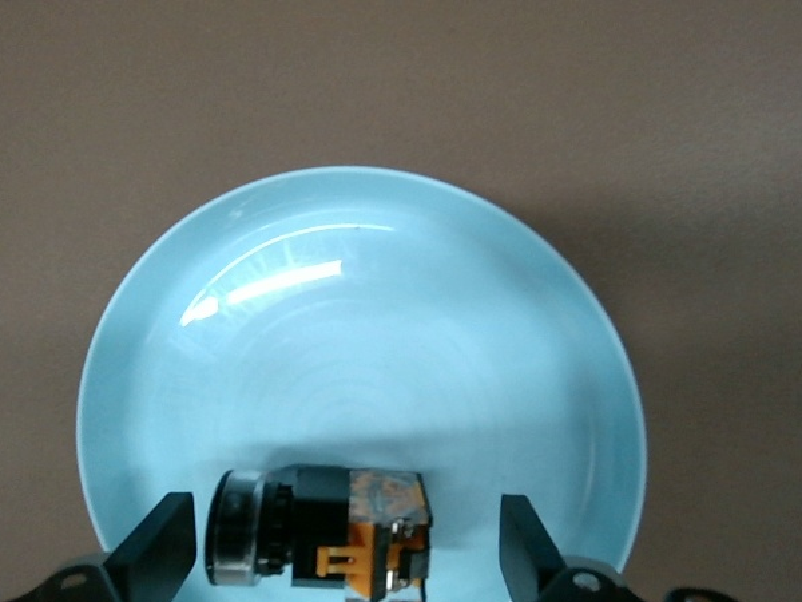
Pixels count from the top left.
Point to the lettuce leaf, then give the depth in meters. I don't see a lettuce leaf.
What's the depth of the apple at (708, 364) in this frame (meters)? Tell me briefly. I can't spot any apple.
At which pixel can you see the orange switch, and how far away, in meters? (336, 537), 0.151 meters
